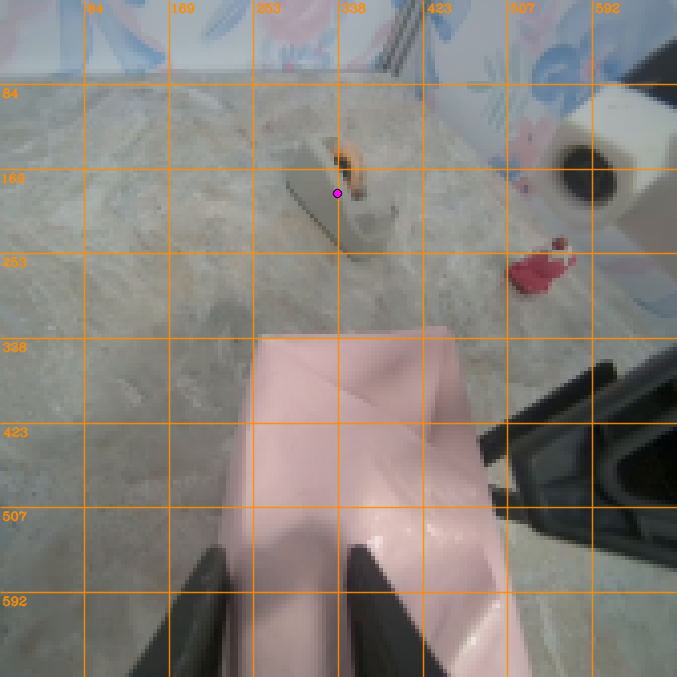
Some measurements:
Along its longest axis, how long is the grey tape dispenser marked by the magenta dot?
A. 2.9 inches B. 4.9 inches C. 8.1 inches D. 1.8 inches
B
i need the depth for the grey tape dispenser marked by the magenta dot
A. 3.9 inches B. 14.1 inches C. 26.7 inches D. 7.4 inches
B
